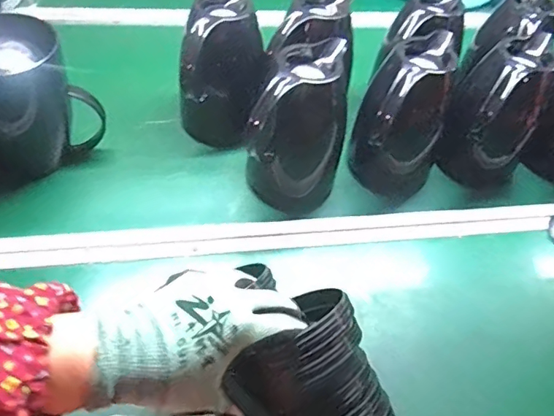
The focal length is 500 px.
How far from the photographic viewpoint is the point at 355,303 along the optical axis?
23.46 inches

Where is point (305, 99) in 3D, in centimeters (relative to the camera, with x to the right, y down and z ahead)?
(3.4, -13.1, 59.5)

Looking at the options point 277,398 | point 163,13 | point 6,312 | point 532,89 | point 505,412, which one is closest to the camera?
point 6,312

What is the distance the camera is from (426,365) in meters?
0.574

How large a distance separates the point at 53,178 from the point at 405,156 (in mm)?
485

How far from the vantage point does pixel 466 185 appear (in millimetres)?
729

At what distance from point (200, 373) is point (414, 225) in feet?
1.386

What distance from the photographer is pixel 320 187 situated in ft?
2.208

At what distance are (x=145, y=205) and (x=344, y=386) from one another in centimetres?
40.6

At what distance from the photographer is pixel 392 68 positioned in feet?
2.060

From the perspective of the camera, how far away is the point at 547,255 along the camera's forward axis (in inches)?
26.94

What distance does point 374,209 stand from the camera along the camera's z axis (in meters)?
0.714

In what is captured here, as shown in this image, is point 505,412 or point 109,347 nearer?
point 109,347

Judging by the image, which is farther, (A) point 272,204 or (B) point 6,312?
(A) point 272,204

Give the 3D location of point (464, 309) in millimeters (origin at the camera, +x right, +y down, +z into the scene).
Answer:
(240, 129, 638)

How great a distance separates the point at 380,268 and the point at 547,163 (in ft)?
1.018

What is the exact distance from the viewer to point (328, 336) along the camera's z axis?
1.270ft

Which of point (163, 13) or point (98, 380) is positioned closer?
point (98, 380)

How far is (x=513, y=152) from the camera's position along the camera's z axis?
2.316 ft

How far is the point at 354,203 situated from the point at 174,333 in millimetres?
425

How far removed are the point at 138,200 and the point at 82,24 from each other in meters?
0.392

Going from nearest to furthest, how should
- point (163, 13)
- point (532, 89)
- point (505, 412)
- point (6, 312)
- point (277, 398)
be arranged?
point (6, 312), point (277, 398), point (505, 412), point (532, 89), point (163, 13)

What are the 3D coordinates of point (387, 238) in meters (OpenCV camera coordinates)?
(0.147, 0.040, 0.663)
